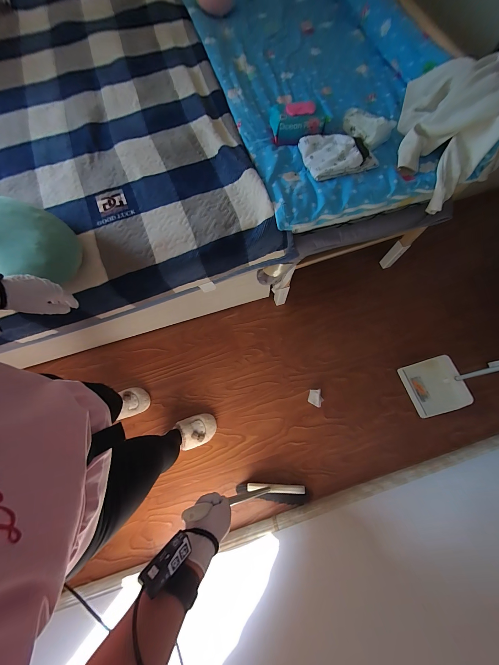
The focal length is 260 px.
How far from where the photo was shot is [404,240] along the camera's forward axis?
1.28m

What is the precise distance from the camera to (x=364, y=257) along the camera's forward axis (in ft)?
4.74

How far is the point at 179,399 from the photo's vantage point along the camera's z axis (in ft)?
4.15

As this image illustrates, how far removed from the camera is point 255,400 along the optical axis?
1244 mm

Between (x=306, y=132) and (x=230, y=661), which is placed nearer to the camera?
(x=230, y=661)

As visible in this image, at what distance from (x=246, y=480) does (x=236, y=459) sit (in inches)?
3.69

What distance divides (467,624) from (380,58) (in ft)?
5.55

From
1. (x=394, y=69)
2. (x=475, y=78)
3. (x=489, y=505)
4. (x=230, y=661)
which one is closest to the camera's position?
(x=230, y=661)

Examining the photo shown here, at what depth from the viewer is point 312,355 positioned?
130.5 centimetres

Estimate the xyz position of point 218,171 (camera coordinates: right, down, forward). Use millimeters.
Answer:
(-108, -553, 876)

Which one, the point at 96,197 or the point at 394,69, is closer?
the point at 96,197

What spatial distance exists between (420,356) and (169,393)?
4.337 ft

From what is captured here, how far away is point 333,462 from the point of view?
114.9 cm

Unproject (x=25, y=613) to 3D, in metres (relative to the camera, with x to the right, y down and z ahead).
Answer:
(-0.163, 0.204, 0.185)

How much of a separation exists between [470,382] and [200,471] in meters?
1.35

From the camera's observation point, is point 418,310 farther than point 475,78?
Yes

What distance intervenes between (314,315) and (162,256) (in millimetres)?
871

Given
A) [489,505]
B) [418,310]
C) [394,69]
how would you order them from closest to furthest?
[489,505]
[394,69]
[418,310]

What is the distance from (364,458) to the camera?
45.36 inches

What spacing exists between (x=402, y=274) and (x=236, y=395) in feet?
3.75

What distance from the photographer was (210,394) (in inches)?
49.80

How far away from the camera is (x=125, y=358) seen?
51.94 inches

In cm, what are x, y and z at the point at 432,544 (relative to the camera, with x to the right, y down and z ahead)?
(51.5, 59.6, 71.7)
